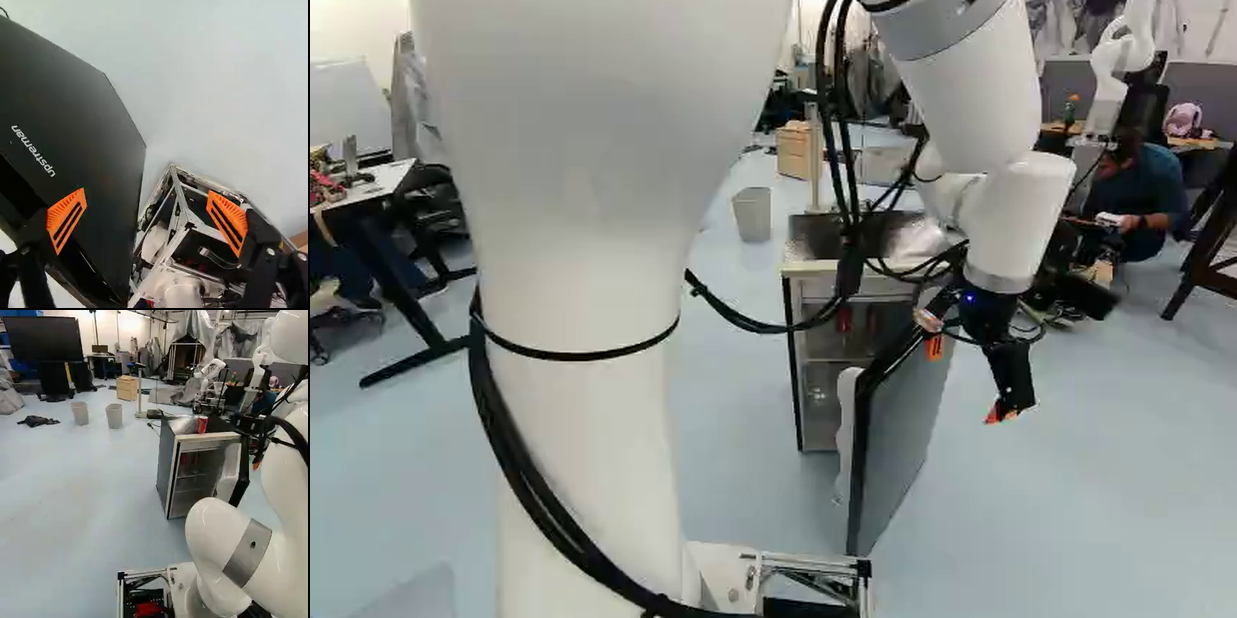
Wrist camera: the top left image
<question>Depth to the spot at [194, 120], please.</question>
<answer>35.3 inches</answer>
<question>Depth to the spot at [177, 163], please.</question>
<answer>37.9 inches</answer>
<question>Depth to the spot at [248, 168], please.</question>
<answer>39.0 inches</answer>
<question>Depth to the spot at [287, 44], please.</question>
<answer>31.8 inches</answer>
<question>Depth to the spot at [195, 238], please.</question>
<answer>19.7 inches</answer>
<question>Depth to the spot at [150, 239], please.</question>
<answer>24.9 inches</answer>
